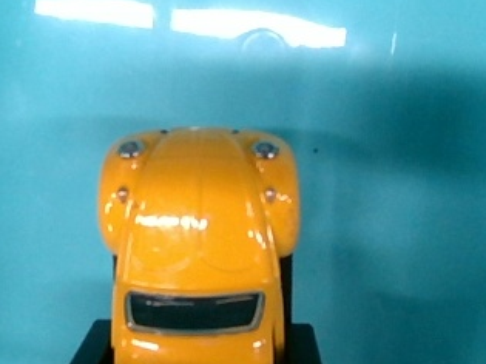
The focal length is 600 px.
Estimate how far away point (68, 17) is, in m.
0.193
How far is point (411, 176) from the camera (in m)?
0.189
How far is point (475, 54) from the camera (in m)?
0.181
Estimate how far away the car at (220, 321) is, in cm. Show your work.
Physical span ≈ 3.7 cm
Edge pixels: (111, 321), (287, 321)
Span in the image = 287 − 111 = 176 px
Distance = focal length × physical span ÷ span in the image = 600 × 3.7 ÷ 176 = 12.6 cm
